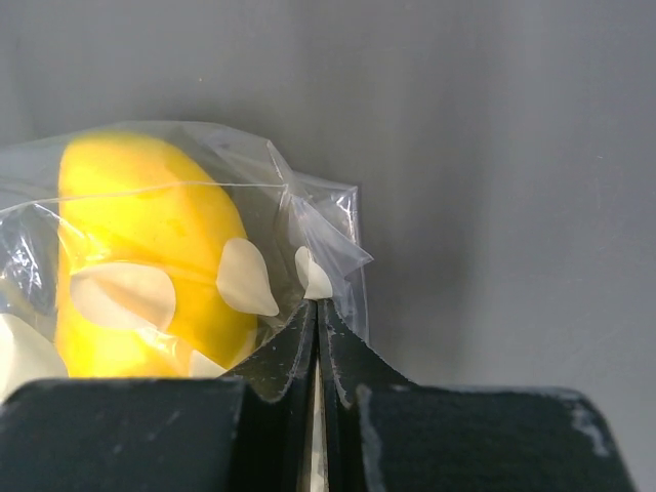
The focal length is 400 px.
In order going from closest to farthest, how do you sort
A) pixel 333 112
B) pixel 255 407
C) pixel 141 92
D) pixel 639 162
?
pixel 255 407 < pixel 639 162 < pixel 333 112 < pixel 141 92

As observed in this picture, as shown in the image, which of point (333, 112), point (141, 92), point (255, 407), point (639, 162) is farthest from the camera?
point (141, 92)

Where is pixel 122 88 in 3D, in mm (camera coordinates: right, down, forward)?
(-84, -66, 163)

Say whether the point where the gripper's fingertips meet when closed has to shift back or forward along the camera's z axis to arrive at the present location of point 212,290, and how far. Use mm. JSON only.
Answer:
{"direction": "back", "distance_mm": 35}

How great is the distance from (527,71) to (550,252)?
53 millimetres

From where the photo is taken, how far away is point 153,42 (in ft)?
0.50

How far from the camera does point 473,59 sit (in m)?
0.12

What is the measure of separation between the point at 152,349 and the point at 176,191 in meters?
0.04

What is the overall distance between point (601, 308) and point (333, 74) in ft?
0.36

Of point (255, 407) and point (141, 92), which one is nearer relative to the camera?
point (255, 407)

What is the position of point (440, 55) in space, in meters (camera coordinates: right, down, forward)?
(0.033, -0.058, 0.119)

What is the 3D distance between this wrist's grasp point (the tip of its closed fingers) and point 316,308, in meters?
0.01

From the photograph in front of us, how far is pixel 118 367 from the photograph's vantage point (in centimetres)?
11.1

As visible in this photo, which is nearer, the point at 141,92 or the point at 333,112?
the point at 333,112

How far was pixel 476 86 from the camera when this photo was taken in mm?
117

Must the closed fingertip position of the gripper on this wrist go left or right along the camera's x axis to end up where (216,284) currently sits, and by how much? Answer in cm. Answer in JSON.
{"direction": "left", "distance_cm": 2.8}

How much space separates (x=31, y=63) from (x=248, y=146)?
0.12 meters

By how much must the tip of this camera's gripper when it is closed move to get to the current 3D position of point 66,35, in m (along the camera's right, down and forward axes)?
(-0.107, -0.110, 0.018)

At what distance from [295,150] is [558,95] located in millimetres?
82

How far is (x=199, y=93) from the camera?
0.15 m

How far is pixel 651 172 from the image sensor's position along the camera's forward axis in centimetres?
10.7

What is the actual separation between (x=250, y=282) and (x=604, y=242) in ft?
0.34

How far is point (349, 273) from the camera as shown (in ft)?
0.46

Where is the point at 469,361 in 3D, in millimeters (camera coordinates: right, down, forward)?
(49, 38, 137)

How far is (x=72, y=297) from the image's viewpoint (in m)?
0.11

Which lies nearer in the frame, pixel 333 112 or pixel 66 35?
pixel 333 112

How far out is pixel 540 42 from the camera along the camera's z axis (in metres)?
0.11
